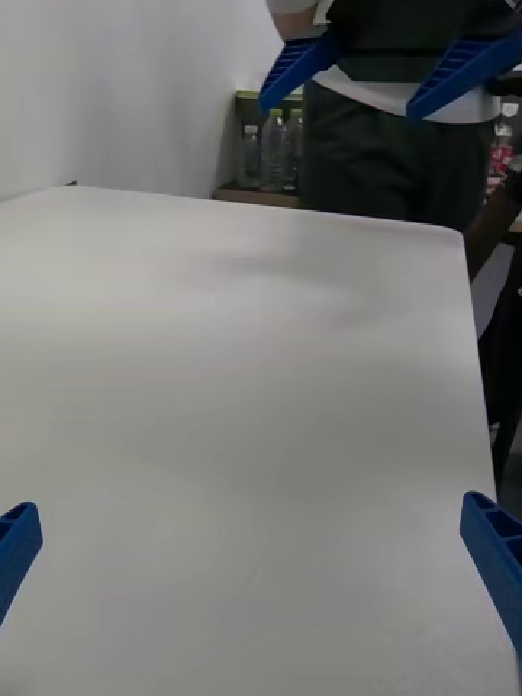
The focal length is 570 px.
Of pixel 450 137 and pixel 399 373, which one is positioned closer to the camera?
pixel 399 373

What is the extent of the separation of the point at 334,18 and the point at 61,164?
22.59 inches

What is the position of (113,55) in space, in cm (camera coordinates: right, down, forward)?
(-24.6, -48.8, 94.7)

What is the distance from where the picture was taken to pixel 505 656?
19.1cm

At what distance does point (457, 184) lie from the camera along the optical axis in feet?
3.13

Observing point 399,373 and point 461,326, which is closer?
point 399,373

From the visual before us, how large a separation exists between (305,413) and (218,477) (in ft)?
0.25

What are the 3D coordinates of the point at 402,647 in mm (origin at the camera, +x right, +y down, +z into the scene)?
(48, 102, 192)

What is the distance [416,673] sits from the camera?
18.4cm

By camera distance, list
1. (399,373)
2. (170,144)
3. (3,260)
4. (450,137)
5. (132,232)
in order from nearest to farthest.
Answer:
(399,373), (3,260), (132,232), (450,137), (170,144)

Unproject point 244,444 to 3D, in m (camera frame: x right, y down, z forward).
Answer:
(-0.009, 0.050, 0.298)

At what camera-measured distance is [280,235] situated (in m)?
0.68

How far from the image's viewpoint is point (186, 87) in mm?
1229

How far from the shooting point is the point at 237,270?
0.56 meters

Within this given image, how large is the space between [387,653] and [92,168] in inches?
36.27

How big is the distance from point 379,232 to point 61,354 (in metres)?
0.46

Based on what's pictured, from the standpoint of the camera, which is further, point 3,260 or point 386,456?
point 3,260

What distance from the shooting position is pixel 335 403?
338 millimetres

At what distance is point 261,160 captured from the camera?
1511 mm

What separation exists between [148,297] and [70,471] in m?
0.23

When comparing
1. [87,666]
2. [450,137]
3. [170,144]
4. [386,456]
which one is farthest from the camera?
[170,144]

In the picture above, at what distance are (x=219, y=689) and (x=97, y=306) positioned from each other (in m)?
0.34

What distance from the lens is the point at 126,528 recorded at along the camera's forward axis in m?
0.24
